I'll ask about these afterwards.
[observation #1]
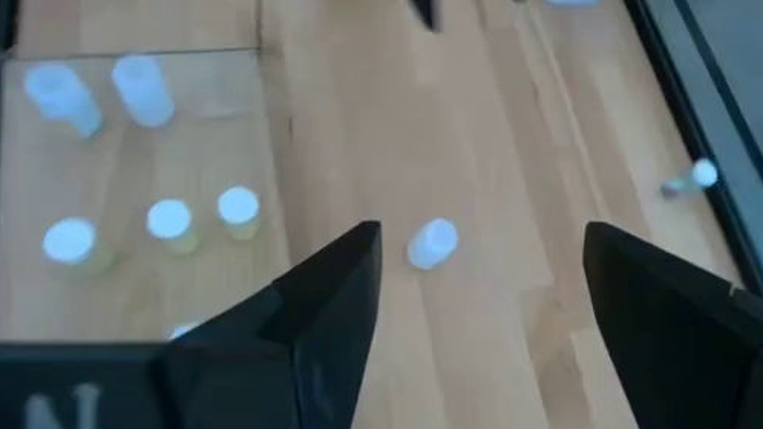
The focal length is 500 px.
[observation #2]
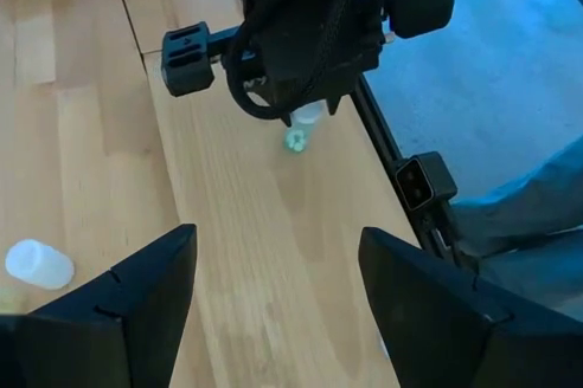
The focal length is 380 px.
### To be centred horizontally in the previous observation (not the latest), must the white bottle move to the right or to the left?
right

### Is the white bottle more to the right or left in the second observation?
left

